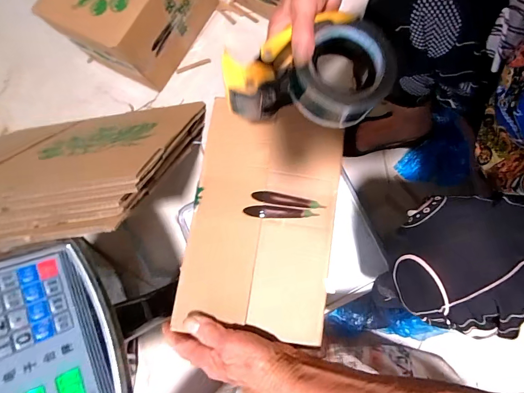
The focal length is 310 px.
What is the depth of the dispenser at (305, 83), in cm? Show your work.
Edges: (221, 67), (397, 67)
Actual size ≈ 18.6 cm
Apparent size = 397 − 221 = 176 px
Depth = focal length × actual size / apparent size = 310 × 18.6 / 176 = 32.8 cm
